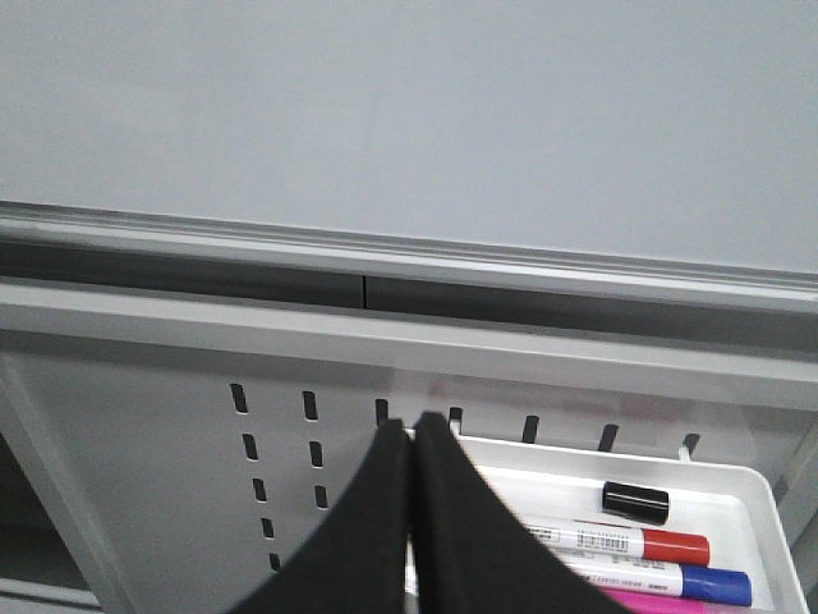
**Please check if the black cap's width goes beyond 2.9 centimeters.**
no

**Give me the depth of the black cap. In centimetres, please. No need to be exact.**
34 centimeters

**At what distance from the camera does the white tray appear (centimetres)? No need to be exact.**
35 centimeters

